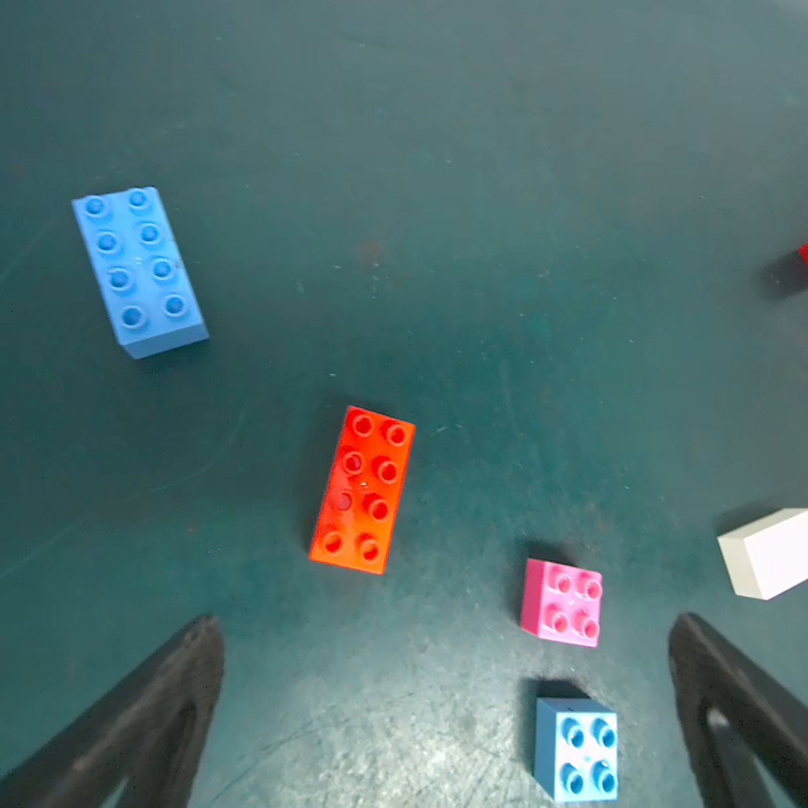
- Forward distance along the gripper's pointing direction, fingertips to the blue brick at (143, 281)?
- approximately 5.0 in
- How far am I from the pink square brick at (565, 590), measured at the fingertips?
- approximately 5.1 in
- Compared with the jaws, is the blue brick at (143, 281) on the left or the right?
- left
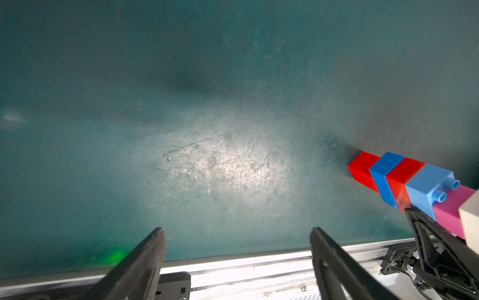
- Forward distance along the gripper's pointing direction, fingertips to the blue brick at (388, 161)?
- approximately 4.1 in
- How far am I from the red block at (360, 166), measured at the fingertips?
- approximately 8.5 in
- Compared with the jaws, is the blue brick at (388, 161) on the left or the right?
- right
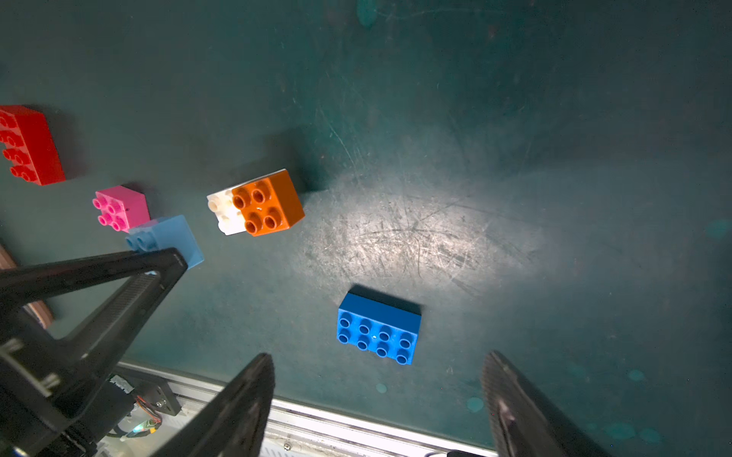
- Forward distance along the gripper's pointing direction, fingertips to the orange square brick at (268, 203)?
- approximately 3.4 in
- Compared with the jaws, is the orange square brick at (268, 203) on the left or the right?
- left
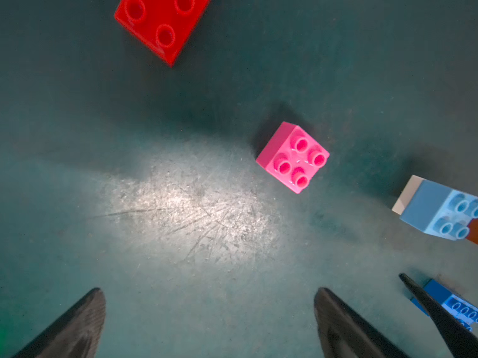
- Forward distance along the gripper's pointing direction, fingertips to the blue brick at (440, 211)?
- approximately 2.5 in
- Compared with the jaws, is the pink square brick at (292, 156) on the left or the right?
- right
